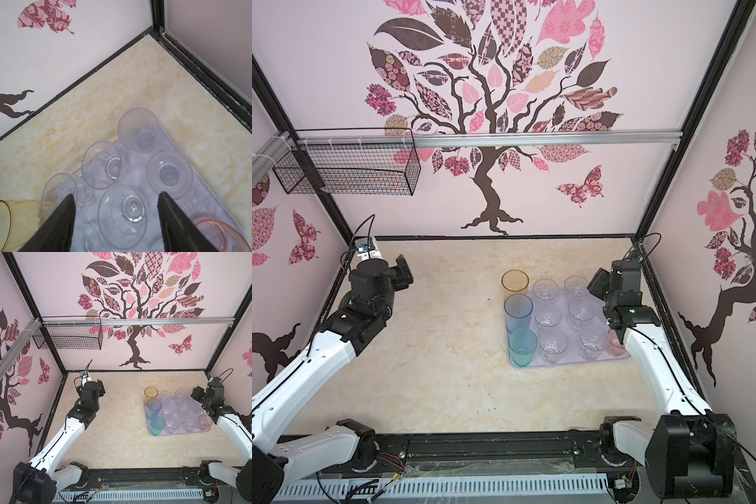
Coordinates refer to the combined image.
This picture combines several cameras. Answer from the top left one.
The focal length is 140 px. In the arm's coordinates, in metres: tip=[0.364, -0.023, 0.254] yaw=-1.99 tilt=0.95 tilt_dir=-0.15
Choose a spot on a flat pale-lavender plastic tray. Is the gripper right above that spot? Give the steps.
Flat pale-lavender plastic tray: at (136, 176)
Spot straight below the gripper: (155, 192)
Offset right in the picture ≈ -0.038 m
Offset up in the picture ≈ 0.030 m
Picture right, in the arm's axes = (cos(yaw), sin(yaw)) = (cos(-1.99), sin(-1.99)) = (-0.407, -0.913)
Picture up, in the arm's axes = (-sin(yaw), cos(yaw)) = (0.913, -0.407)
Move = offset right × picture right + offset up × picture up = -0.038 × (-0.407, -0.913) + 0.030 × (0.913, -0.407) = (0.043, 0.022) m
New position = tip + move = (0.364, -0.023) + (0.043, 0.022) = (0.407, -0.001) m
Length of the move = √(0.043² + 0.022²) = 0.048 m
Lined up (within 0.02 m)? 0.048 ≥ 0.02, so no
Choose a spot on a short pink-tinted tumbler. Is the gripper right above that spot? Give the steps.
Short pink-tinted tumbler: at (226, 233)
Spot straight below the gripper: (155, 192)
Offset right in the picture ≈ 0.110 m
Offset up in the picture ≈ -0.058 m
Picture right, in the arm's axes = (cos(yaw), sin(yaw)) = (cos(-1.99), sin(-1.99)) = (-0.407, -0.913)
Picture up, in the arm's axes = (-sin(yaw), cos(yaw)) = (0.913, -0.407)
Move = offset right × picture right + offset up × picture up = 0.110 × (-0.407, -0.913) + (-0.058) × (0.913, -0.407) = (-0.098, -0.077) m
New position = tip + move = (0.364, -0.023) + (-0.098, -0.077) = (0.266, -0.100) m
Length of the move = √((-0.098)² + (-0.077)²) = 0.125 m
Lined up (within 0.02 m)? 0.125 ≥ 0.02, so no
